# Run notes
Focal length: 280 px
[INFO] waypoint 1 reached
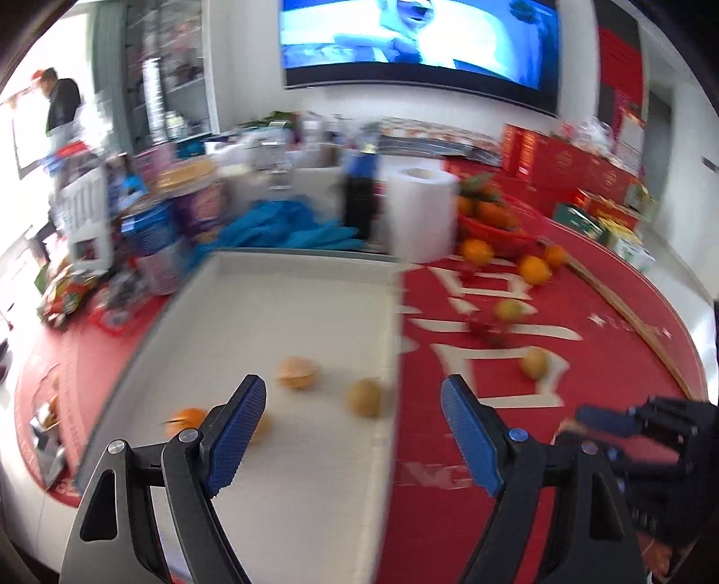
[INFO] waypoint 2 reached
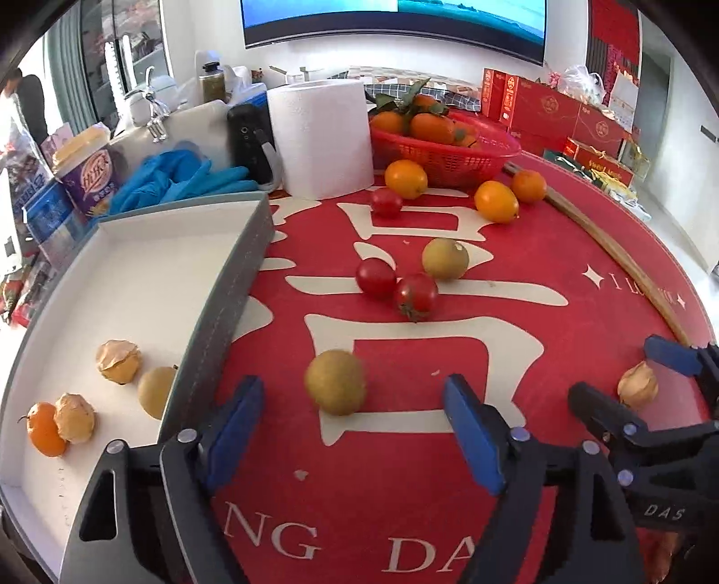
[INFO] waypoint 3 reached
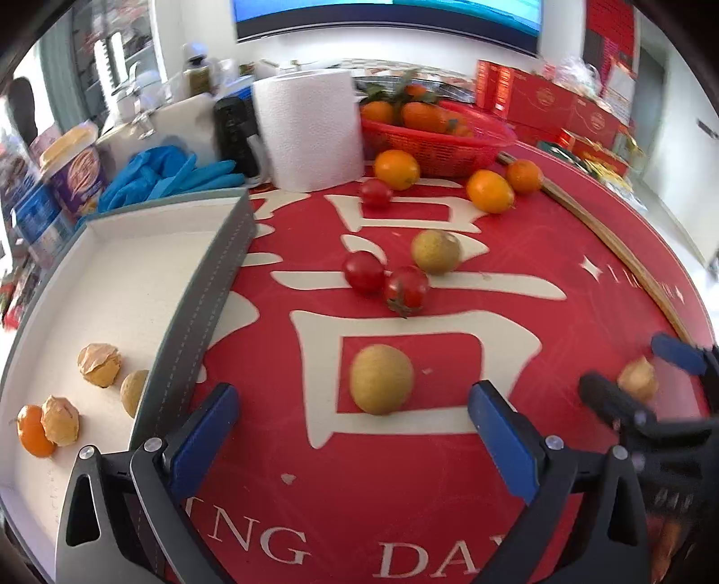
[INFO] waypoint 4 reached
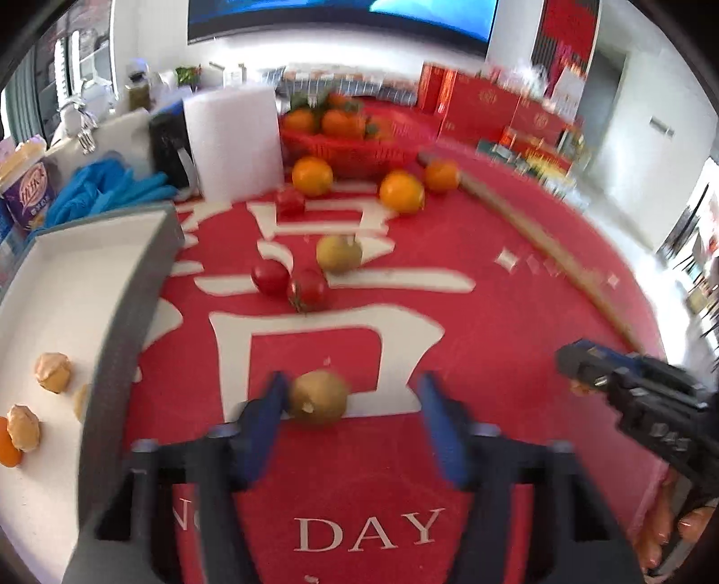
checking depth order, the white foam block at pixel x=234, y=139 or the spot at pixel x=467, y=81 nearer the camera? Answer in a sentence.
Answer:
From the camera's viewpoint, the closer of the white foam block at pixel x=234, y=139 and the spot at pixel x=467, y=81 is the white foam block at pixel x=234, y=139.
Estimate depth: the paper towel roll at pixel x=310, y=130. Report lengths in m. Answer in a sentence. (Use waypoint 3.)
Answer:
Looking through the camera, the paper towel roll at pixel x=310, y=130 is about 0.172 m away.
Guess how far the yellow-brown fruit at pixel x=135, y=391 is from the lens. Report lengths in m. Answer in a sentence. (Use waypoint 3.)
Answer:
Looking through the camera, the yellow-brown fruit at pixel x=135, y=391 is about 0.091 m away.
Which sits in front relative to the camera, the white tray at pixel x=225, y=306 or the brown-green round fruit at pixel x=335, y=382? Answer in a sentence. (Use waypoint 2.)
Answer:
The nearer to the camera, of the white tray at pixel x=225, y=306 and the brown-green round fruit at pixel x=335, y=382, is the brown-green round fruit.
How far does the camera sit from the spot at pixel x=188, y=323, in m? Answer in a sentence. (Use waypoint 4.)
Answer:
The spot at pixel x=188, y=323 has a depth from the camera of 0.141 m.
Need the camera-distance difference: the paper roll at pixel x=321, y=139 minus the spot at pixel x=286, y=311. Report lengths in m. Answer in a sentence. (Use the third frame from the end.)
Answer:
Measured from the camera, the paper roll at pixel x=321, y=139 sits behind the spot at pixel x=286, y=311 by 0.030 m.
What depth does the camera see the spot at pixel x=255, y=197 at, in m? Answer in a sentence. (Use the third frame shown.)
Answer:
The spot at pixel x=255, y=197 has a depth from the camera of 0.215 m.
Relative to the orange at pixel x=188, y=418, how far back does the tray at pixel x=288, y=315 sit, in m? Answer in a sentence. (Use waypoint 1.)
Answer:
Compared with the orange at pixel x=188, y=418, the tray at pixel x=288, y=315 is farther from the lens by 0.108 m.
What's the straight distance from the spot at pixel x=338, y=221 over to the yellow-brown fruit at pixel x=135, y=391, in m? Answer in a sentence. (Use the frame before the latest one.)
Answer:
The 3D distance between the spot at pixel x=338, y=221 and the yellow-brown fruit at pixel x=135, y=391 comes to 0.162 m.
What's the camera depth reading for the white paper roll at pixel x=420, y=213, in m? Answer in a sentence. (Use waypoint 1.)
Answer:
Looking through the camera, the white paper roll at pixel x=420, y=213 is about 0.274 m away.
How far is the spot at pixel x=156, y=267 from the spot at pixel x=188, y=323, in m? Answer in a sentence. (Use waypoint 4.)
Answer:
The real-world distance between the spot at pixel x=156, y=267 and the spot at pixel x=188, y=323 is approximately 0.044 m.
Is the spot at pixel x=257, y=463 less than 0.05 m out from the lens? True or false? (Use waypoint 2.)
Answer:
False
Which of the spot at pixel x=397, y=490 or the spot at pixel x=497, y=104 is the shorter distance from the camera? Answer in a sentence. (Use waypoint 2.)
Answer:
Of the spot at pixel x=397, y=490 and the spot at pixel x=497, y=104, nearest the camera position is the spot at pixel x=397, y=490.
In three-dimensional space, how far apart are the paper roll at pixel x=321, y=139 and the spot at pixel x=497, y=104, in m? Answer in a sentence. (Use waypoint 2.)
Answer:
Measured point to point, the paper roll at pixel x=321, y=139 and the spot at pixel x=497, y=104 are 1.445 m apart.
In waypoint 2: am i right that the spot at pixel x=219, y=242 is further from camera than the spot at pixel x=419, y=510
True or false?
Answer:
True
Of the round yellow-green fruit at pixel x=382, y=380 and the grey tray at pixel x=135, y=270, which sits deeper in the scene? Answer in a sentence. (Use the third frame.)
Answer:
Of the pair the round yellow-green fruit at pixel x=382, y=380 and the grey tray at pixel x=135, y=270, the one farther out is the grey tray.
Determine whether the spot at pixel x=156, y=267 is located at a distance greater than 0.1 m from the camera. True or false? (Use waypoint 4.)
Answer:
True
